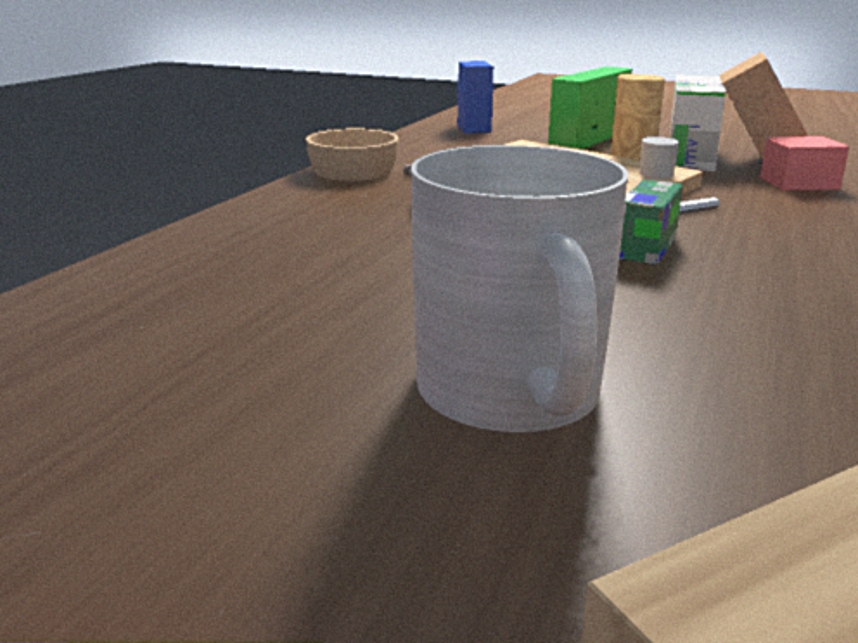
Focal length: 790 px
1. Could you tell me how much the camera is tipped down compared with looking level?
Roughly 25°.
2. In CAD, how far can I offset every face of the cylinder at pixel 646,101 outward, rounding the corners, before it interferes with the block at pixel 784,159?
Roughly 3 inches.
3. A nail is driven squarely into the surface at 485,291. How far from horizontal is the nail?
Roughly 1°.
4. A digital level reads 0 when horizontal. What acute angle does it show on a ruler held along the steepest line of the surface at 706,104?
Roughly 90°.
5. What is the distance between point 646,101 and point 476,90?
Roughly 7 inches.
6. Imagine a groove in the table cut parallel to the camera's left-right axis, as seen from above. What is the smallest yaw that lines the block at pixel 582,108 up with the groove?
Roughly 54°.
